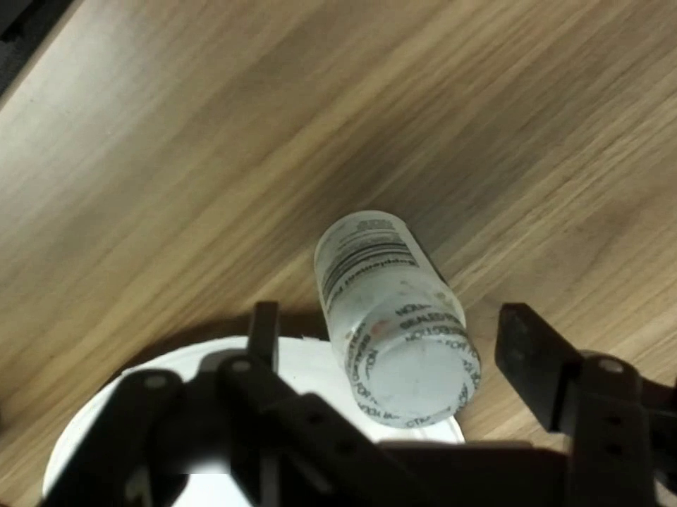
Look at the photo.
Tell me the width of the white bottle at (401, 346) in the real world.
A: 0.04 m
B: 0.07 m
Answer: A: 0.04 m
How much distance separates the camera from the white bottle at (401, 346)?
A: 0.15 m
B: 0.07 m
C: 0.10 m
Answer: A: 0.15 m
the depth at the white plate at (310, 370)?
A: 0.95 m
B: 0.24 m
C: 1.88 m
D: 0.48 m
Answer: B: 0.24 m
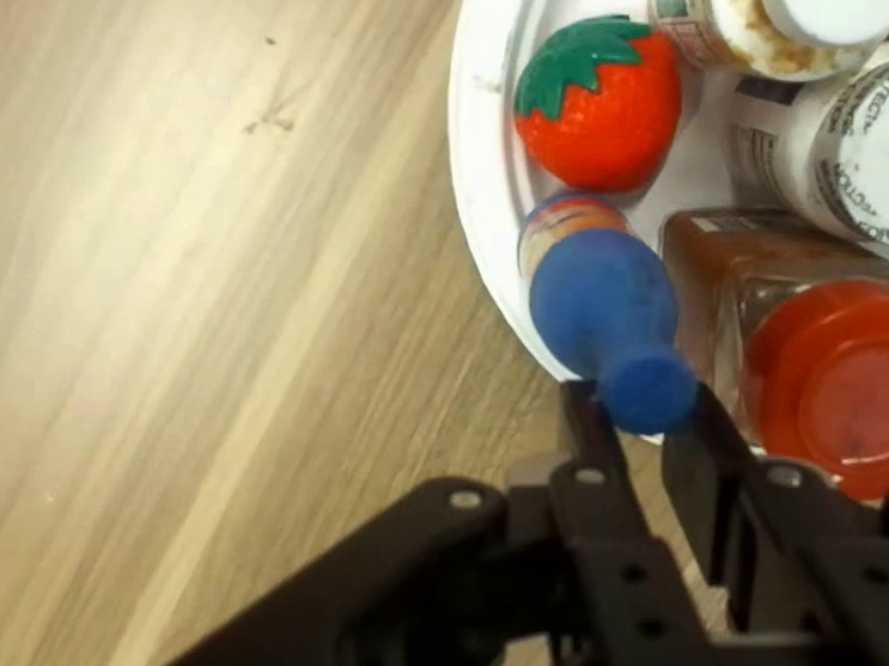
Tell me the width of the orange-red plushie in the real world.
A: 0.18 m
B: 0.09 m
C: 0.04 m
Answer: C: 0.04 m
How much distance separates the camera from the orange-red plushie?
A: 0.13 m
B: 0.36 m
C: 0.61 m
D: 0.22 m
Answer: D: 0.22 m
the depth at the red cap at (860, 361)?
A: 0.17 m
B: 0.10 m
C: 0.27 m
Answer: A: 0.17 m
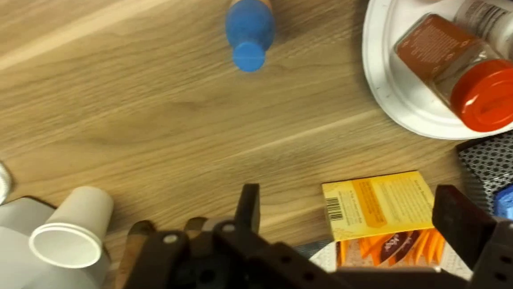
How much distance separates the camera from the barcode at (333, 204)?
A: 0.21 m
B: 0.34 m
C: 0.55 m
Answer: B: 0.34 m
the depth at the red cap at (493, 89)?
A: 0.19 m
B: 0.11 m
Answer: A: 0.19 m
